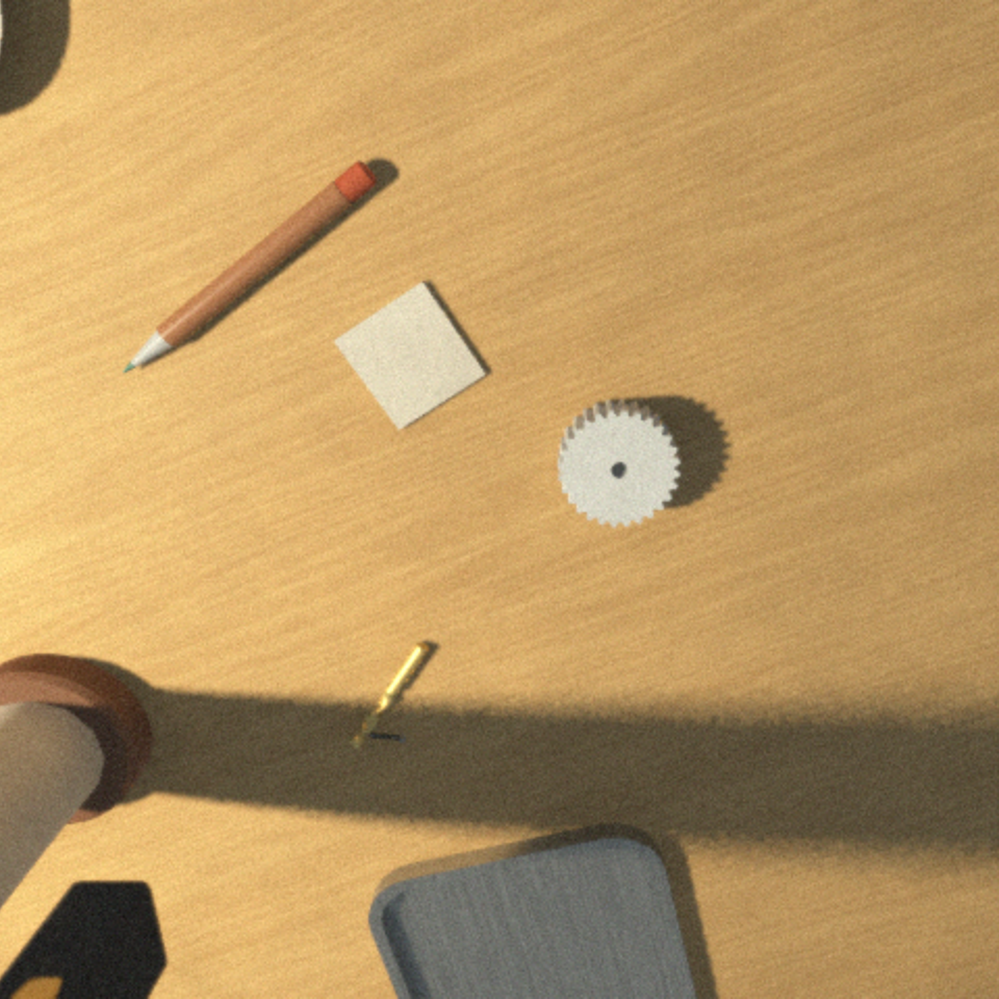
### Is the marker less than 0.1 metres from where the fingers end? Answer yes or no.
no

### How far forward of the tool tip is the spot at (579, 338), along the tool axis in m?
0.308

### In the end effector's frame, what displacement reaches the spot at (9, 363) in m? Positive means right and up and forward.
[-0.257, 0.009, 0.300]

### Please say whether the tile lies to the right of the robot's hand. Answer yes or no.
no

